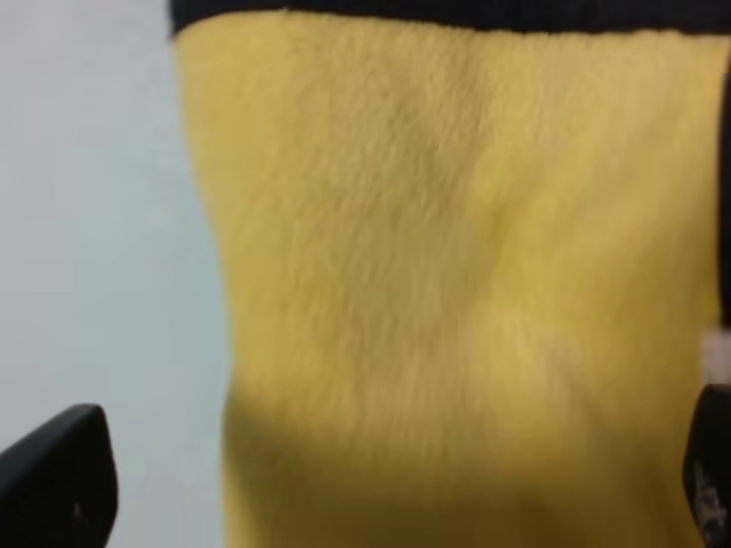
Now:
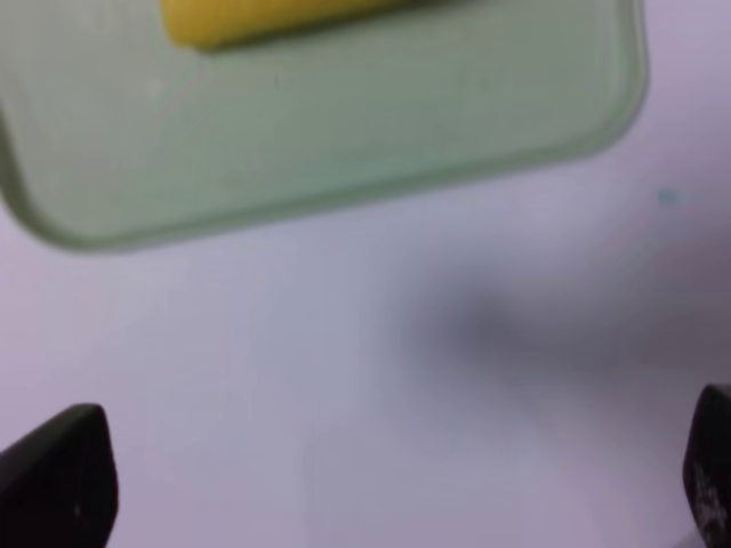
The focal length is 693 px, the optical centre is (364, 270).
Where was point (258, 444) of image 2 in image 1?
out of view
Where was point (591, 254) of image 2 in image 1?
out of view
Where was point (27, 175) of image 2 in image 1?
out of view
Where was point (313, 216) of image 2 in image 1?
out of view
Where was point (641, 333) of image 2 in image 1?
out of view
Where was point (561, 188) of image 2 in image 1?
out of view
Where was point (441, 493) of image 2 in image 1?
out of view
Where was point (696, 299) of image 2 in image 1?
out of view
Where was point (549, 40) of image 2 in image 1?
out of view
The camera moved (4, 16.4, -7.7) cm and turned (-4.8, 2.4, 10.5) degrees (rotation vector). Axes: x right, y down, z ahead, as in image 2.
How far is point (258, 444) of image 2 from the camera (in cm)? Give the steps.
Match in image 1: out of view, so can't triangulate
Estimated depth ≈ 34.3 cm
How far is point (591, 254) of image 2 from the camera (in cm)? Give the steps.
Match in image 1: out of view, so can't triangulate
Estimated depth ≈ 32.0 cm
